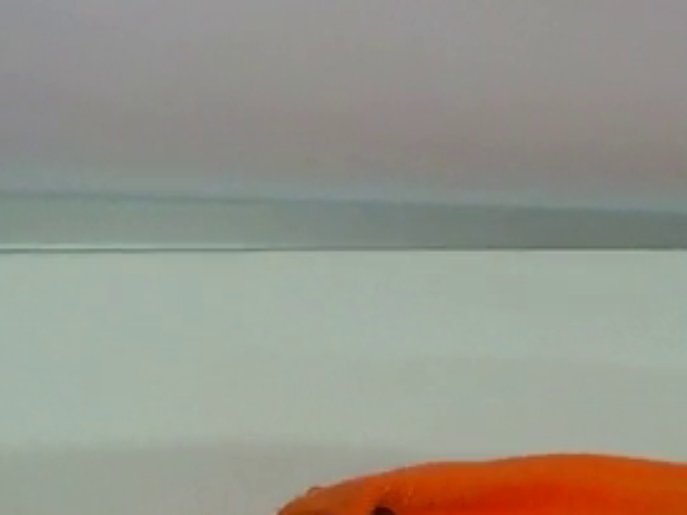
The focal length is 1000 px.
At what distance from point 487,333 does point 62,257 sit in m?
0.151

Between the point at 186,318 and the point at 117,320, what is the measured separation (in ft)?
0.072

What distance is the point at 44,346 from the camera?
28.5 cm

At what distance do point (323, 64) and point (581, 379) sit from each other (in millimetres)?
146

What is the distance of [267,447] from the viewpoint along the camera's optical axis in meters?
0.293

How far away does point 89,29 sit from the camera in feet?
0.986

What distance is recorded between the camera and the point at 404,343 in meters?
0.344

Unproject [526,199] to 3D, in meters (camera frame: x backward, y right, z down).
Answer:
(-0.447, 0.077, -0.024)

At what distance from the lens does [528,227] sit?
43.8 centimetres

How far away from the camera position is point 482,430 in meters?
0.333

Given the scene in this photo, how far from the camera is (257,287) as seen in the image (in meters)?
0.333

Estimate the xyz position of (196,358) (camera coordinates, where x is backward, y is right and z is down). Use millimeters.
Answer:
(-304, -46, 32)

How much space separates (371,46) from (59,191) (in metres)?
0.115

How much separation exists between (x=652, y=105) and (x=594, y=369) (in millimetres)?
121

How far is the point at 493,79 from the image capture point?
0.382m

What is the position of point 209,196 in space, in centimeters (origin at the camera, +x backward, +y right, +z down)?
(-37.4, -5.1, -2.0)

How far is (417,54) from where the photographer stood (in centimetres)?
35.6
